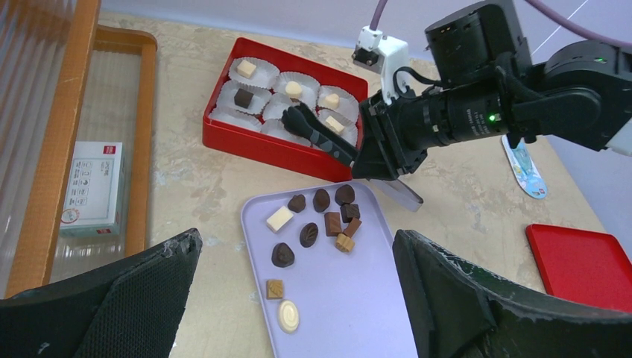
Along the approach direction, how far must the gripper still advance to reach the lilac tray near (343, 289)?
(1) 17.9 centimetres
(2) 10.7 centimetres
2
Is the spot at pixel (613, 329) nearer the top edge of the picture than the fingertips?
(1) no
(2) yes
1
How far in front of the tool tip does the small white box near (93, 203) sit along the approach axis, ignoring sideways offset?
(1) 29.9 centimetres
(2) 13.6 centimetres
2
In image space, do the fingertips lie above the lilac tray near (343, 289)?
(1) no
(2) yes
2
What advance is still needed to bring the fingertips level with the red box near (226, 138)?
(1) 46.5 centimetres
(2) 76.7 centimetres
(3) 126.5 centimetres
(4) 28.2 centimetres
4
